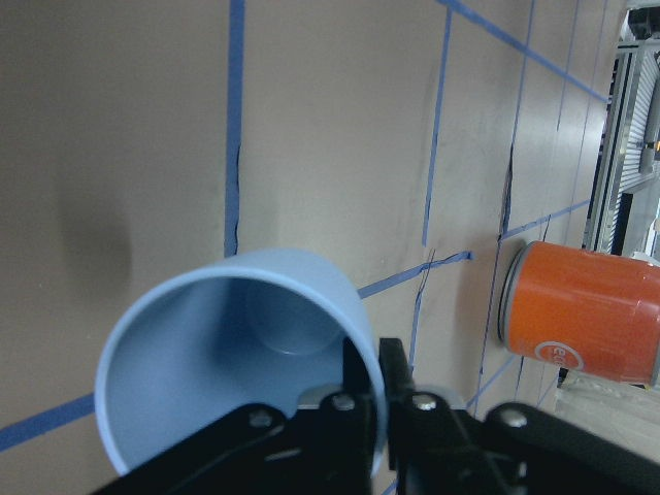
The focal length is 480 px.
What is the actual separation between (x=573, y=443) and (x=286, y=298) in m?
0.159

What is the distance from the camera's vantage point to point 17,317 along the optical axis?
0.619ft

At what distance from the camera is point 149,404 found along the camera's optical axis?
160 millimetres

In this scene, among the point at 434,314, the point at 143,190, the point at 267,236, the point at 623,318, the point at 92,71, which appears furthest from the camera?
the point at 623,318

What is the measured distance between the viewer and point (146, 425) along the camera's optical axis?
15.6cm

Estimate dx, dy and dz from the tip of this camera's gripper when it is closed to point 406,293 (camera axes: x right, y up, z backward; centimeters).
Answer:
(5.4, -0.7, -30.5)

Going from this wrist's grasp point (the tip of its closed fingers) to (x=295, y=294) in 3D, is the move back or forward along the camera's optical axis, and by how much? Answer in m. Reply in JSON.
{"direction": "forward", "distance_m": 0.078}

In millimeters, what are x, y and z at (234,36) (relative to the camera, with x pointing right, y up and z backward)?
(-53, 106, -245)

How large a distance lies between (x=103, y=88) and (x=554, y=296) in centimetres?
63.3

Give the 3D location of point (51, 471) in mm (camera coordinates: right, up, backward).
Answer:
(-127, -100, -212)

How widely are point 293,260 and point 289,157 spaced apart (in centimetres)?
10.8

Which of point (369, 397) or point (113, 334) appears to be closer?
point (369, 397)

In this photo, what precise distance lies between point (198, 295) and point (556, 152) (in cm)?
78.5

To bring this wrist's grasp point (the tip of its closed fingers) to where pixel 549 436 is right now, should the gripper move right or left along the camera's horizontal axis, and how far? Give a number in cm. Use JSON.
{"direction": "right", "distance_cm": 3.1}

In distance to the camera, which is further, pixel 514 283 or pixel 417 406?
pixel 514 283

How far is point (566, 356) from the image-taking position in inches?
26.65

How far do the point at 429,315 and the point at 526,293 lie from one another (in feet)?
0.812

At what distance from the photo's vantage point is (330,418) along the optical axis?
0.347ft

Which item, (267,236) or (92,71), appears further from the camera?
(267,236)

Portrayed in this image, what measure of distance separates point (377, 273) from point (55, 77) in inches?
11.14

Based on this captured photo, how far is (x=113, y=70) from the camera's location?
200 millimetres

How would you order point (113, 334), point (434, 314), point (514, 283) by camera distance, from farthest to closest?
point (514, 283), point (434, 314), point (113, 334)

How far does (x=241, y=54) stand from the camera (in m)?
0.251

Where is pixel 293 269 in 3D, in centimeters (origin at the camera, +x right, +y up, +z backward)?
(-1.6, -0.8, -16.5)

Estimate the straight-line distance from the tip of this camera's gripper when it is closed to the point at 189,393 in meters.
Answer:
0.072

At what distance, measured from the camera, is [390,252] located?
0.421 m

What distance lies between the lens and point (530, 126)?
0.679 meters
